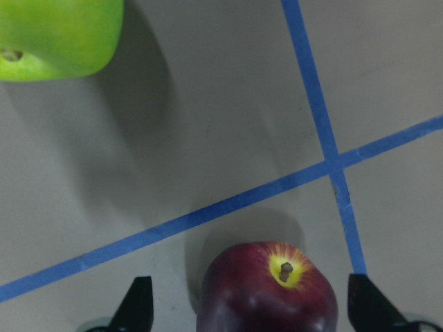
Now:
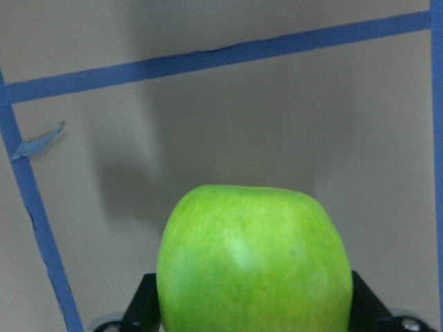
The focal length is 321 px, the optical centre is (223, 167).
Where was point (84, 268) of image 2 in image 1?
out of view
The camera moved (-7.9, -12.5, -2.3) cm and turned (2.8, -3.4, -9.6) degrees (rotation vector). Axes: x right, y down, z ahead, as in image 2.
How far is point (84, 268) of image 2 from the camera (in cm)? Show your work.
Match in image 1: out of view, so can't triangulate
Depth by eye ≈ 18.8 cm
